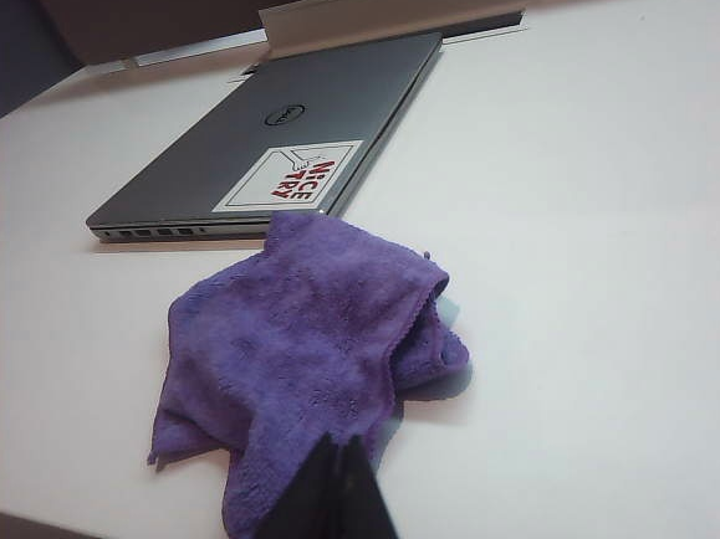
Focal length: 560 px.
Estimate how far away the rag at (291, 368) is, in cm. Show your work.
True size ≈ 14.8 cm
Opposite edges: (187, 458), (422, 256)
Size in pixels = sqrt((422 - 187)^2 + (458 - 256)^2) = 310 px
Distance = focal length * true size / size in pixels = 560 * 14.8 / 310 = 26.7 cm
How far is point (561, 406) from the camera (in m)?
0.235
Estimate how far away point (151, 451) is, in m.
0.269
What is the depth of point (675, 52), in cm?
46.1
